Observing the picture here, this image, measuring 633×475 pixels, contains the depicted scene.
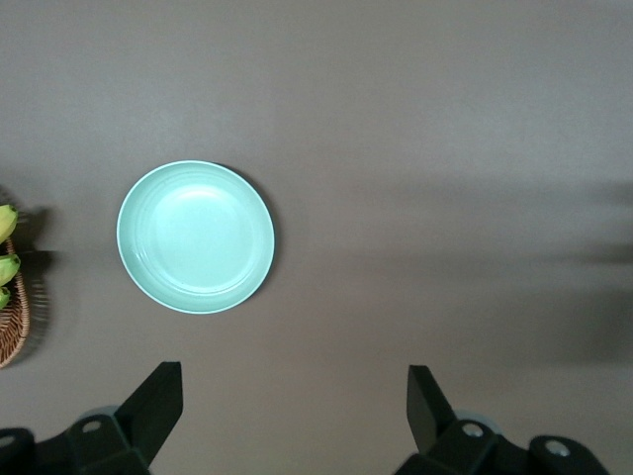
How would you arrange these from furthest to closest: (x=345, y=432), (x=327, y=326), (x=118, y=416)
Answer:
(x=345, y=432) > (x=327, y=326) > (x=118, y=416)

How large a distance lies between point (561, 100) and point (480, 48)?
0.408 ft

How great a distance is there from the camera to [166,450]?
579 millimetres

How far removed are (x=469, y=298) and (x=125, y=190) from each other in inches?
19.13

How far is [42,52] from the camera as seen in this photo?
1.495 feet

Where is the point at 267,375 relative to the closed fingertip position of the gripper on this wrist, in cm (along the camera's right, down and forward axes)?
(-6.5, 13.1, 39.0)

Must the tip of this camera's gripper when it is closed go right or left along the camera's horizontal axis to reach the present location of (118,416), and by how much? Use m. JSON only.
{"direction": "left", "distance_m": 0.051}

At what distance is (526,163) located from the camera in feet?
1.633

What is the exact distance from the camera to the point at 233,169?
1.609 ft

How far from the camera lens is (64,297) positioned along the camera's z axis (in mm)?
522

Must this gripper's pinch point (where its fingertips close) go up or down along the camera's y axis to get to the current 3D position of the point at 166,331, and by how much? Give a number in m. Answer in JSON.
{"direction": "down", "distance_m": 0.063}

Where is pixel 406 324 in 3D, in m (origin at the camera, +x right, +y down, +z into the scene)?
(0.124, 0.116, 0.542)

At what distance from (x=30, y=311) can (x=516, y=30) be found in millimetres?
735

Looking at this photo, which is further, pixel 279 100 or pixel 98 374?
pixel 98 374

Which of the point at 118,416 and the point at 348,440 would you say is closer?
the point at 118,416

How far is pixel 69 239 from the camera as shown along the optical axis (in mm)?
505

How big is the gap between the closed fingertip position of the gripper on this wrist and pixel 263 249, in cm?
34.4

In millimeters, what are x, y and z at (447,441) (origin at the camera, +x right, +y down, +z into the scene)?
(34, 53, 100)

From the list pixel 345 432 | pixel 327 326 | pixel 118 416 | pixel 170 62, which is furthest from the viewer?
pixel 345 432

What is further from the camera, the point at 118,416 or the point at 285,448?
the point at 285,448

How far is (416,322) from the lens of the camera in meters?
0.542

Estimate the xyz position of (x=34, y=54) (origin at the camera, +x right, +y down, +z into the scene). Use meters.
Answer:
(-0.342, -0.224, 0.456)

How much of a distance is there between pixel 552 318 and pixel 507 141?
0.861 feet

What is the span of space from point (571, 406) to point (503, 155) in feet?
1.306

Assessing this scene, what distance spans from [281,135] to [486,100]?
0.858ft

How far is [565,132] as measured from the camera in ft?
1.608

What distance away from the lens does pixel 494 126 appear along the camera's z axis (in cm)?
48.6
